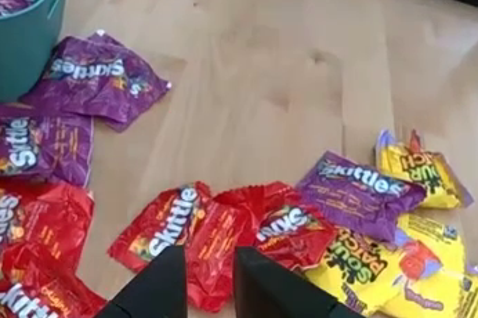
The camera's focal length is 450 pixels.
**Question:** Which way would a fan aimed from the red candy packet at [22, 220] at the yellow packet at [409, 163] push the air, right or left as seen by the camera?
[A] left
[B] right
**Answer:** B

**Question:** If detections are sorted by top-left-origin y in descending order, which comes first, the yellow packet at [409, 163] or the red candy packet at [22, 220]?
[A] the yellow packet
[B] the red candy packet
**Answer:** B

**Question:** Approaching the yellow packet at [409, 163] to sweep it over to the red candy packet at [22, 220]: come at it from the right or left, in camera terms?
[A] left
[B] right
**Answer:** B

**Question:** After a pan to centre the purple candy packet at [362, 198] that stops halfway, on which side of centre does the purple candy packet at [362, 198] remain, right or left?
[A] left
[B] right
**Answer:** B

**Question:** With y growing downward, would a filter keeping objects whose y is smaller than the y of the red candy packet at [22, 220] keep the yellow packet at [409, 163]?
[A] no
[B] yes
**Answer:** B

